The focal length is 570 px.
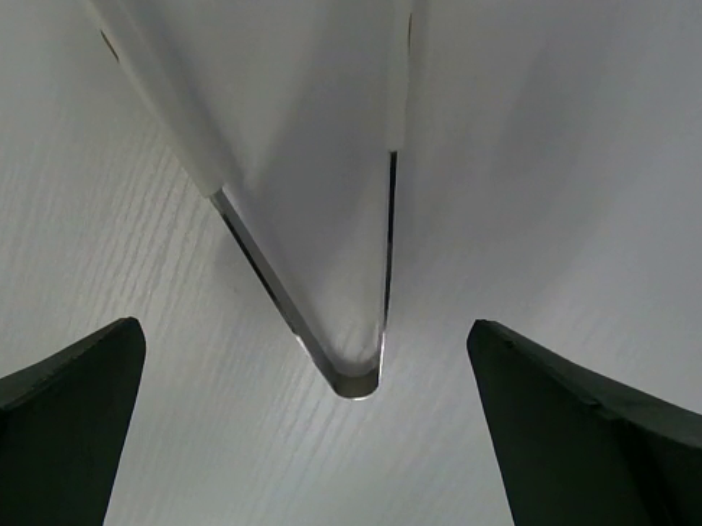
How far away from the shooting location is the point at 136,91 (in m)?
0.167

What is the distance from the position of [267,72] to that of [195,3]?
0.093 feet

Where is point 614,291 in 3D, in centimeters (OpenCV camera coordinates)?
(8.4, 0.9, 18.4)

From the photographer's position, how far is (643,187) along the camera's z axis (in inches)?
6.90

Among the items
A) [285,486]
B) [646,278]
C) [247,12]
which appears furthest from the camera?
[285,486]

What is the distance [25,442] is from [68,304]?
110 millimetres

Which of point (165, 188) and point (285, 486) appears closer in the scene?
point (165, 188)

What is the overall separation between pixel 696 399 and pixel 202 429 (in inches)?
6.69

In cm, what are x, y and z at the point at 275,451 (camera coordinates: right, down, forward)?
(-2.8, 6.8, 20.1)

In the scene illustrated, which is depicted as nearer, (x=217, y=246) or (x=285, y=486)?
(x=217, y=246)

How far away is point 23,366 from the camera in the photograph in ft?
0.631

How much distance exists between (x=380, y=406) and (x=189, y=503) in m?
0.083

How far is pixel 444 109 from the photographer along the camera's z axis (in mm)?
169

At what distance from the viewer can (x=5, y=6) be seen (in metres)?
0.160

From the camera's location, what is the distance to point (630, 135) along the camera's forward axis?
17.1cm

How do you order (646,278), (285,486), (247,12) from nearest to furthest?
(247,12) → (646,278) → (285,486)

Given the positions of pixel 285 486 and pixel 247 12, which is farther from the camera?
pixel 285 486

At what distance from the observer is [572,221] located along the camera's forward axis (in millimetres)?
178

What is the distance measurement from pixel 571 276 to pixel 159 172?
0.441 feet

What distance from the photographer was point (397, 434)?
0.652 feet

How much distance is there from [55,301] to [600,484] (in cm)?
17.1

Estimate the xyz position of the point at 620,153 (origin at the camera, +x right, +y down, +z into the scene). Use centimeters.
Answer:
(8.0, -3.3, 17.3)

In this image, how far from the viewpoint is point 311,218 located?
0.178m
